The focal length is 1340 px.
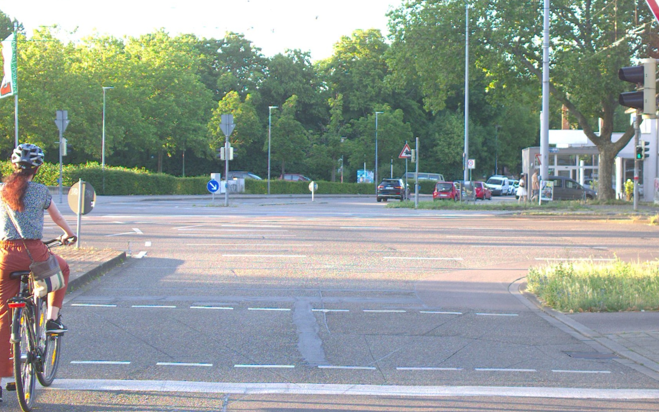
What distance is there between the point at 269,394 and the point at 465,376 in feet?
6.51

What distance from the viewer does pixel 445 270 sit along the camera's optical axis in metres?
22.9

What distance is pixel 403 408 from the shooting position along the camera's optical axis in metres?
9.49

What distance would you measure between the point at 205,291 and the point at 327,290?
5.61ft

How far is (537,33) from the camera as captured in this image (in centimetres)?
6373

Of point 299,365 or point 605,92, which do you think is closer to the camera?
point 299,365

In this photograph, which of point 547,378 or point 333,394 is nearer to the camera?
point 333,394

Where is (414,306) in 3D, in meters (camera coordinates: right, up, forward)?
(1.08, -1.26, 16.93)

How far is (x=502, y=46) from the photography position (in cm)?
6392

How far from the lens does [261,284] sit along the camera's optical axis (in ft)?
63.5

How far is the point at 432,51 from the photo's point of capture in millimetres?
68749

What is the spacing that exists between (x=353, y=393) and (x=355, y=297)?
7.59 meters

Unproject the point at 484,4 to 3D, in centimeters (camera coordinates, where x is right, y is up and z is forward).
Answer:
(751, 968, 6492)

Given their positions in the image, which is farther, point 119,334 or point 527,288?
point 527,288

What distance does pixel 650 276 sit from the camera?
21.0m

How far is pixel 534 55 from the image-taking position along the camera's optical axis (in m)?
70.0

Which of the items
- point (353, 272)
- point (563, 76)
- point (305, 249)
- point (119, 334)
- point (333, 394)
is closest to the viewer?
point (333, 394)

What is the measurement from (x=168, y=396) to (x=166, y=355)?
2202 millimetres

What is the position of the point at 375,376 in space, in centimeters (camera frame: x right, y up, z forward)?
(38, -139, 1106)

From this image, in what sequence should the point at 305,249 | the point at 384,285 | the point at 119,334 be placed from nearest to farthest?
the point at 119,334, the point at 384,285, the point at 305,249

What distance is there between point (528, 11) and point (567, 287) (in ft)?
156

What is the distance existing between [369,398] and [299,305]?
6.77 meters

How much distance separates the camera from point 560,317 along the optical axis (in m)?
16.2
